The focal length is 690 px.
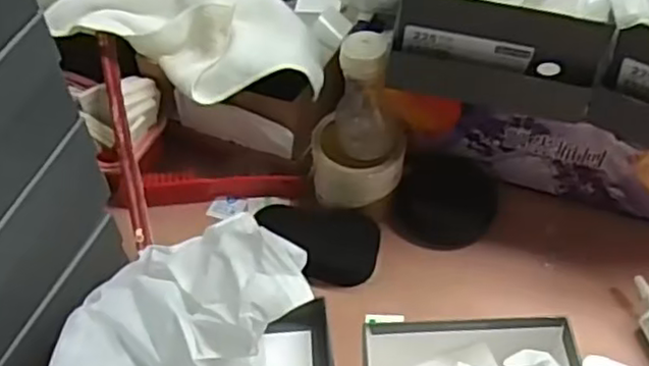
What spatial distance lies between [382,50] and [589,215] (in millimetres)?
276

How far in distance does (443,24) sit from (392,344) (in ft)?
0.85

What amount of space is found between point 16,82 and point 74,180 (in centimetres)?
10.7

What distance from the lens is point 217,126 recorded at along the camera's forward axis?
727 mm

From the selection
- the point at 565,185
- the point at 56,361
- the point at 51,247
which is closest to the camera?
the point at 56,361

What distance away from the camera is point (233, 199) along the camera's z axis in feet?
2.39

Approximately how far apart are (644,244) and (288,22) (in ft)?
1.31

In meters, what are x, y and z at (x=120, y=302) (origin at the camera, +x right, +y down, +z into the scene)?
(-0.161, 0.094, 0.530)

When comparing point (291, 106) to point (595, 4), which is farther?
point (291, 106)

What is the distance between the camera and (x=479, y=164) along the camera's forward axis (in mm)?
722

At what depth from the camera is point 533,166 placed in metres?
0.69

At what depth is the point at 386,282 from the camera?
2.147ft

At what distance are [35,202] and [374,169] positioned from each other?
29.8 centimetres

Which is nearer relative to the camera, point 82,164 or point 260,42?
point 82,164

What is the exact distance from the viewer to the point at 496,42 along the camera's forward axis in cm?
56.0

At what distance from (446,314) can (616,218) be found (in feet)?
0.65

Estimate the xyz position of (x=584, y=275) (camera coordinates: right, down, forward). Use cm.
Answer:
(24.4, 8.9, 65.7)

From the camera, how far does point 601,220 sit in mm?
689

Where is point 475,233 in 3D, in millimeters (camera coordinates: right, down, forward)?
(149, 52, 693)

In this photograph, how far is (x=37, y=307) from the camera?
1.752ft

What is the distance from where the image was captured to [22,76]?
0.47 metres

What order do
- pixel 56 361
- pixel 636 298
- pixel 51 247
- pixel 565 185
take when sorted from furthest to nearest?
1. pixel 565 185
2. pixel 636 298
3. pixel 51 247
4. pixel 56 361

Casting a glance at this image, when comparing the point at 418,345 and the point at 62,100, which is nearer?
the point at 62,100
